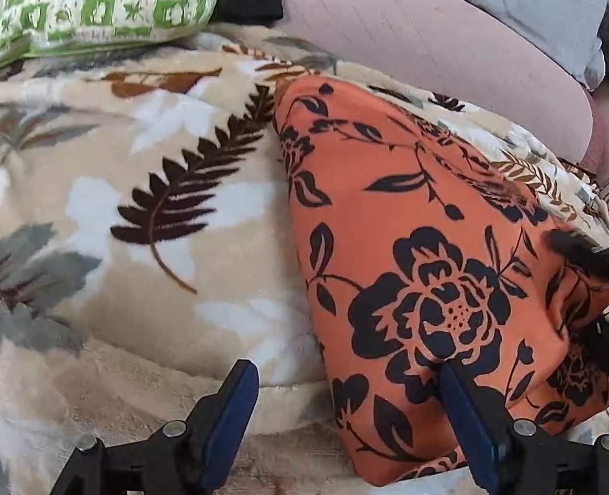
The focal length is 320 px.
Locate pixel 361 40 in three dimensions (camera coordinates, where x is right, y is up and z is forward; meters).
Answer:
(0.069, 0.295, 0.381)

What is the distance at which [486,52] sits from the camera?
37.9 cm

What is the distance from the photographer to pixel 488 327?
0.396 feet

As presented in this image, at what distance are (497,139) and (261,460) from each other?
494 mm

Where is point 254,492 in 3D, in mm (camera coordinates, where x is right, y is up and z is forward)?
(-25, -101, 106)

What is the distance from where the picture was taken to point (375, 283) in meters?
0.133

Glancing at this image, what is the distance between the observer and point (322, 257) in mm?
150

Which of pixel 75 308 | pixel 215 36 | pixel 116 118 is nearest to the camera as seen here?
pixel 75 308

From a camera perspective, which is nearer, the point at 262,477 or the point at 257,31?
the point at 262,477

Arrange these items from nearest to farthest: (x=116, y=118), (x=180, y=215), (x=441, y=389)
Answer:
(x=441, y=389), (x=180, y=215), (x=116, y=118)

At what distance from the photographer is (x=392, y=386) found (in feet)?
0.361

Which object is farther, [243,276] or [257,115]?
[257,115]

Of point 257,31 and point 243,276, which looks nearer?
point 243,276

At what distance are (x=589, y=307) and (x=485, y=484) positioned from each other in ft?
0.501

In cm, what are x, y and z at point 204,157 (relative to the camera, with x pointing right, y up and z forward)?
(-7.7, 6.9, 23.1)

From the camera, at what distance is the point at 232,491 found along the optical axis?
0.103 m

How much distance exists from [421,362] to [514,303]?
0.062 metres

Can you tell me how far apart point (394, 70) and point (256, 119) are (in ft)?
0.844

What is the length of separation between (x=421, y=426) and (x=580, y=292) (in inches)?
5.12

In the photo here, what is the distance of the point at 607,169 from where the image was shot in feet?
1.494

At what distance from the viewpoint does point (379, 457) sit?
0.103m

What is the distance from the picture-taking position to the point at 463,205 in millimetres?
158

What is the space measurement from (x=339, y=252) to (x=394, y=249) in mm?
25
